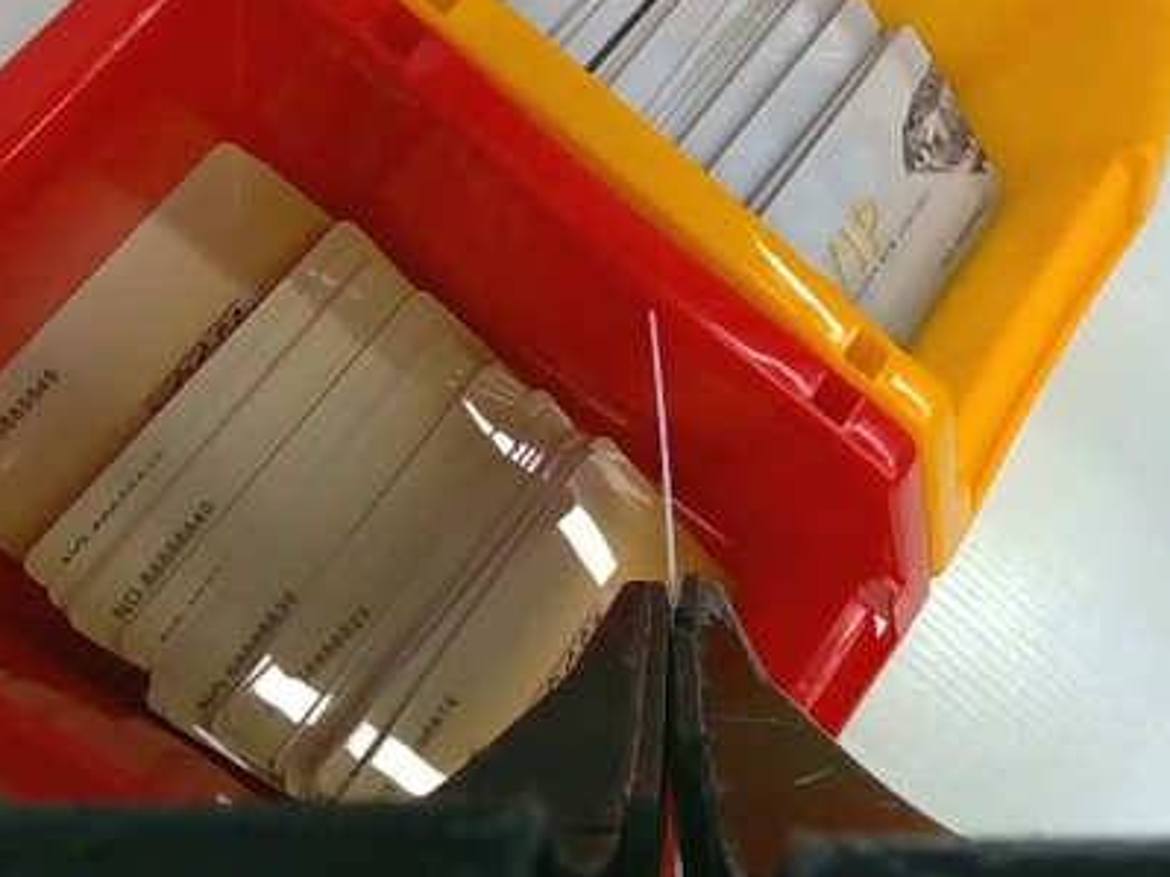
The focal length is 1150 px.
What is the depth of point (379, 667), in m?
0.217
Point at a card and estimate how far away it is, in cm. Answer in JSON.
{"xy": [195, 271], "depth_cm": 22.0}
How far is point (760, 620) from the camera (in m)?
0.237
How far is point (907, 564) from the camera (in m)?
0.217
